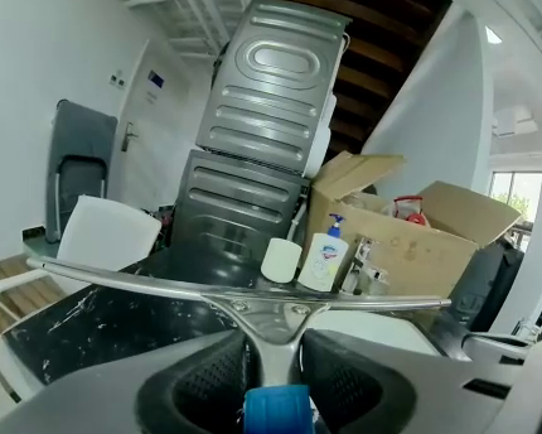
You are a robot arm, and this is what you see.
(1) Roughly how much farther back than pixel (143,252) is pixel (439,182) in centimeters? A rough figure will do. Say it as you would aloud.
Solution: Forty centimetres.
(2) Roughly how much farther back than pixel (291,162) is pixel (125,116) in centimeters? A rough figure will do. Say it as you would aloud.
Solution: Ninety-eight centimetres.
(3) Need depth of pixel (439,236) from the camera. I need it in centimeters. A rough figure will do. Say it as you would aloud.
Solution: Forty-eight centimetres.
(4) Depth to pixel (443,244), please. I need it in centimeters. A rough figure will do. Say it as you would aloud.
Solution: Forty-eight centimetres.
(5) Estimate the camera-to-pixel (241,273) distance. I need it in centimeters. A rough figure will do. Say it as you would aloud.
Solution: Forty-six centimetres.
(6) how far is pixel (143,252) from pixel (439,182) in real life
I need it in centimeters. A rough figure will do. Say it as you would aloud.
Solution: One hundred fifty-two centimetres.
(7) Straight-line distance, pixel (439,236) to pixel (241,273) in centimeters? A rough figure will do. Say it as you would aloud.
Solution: Sixty-one centimetres.
